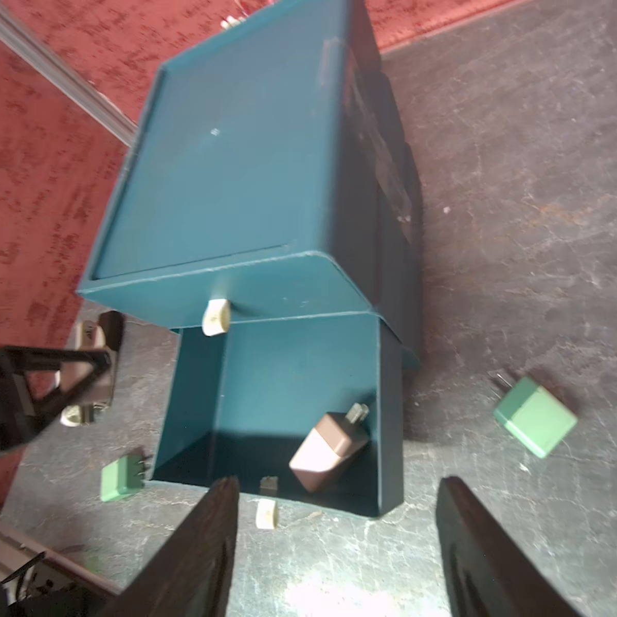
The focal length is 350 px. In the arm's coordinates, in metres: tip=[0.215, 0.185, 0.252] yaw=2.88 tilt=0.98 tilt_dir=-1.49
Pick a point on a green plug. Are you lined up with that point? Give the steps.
Green plug: at (534, 416)
Spot straight below the gripper: (459, 484)
Offset right in the picture: about 0.064 m
Offset up in the picture: about 0.045 m
Picture right, in the arm's axes = (cos(yaw), sin(yaw)) = (cos(2.88), sin(2.88)) = (-0.966, 0.259)
Picture up, in the arm's axes = (-sin(yaw), cos(yaw)) = (-0.259, -0.966)
Move = offset right * picture right + offset up * picture up = 0.064 * (-0.966, 0.259) + 0.045 * (-0.259, -0.966) = (-0.073, -0.027) m
Target = tip + move = (0.215, 0.185) + (-0.073, -0.027) = (0.142, 0.158) m
Distance to move = sqrt((-0.073)^2 + (-0.027)^2) = 0.078 m
Lined up (within 0.02 m)? 0.078 >= 0.02, so no
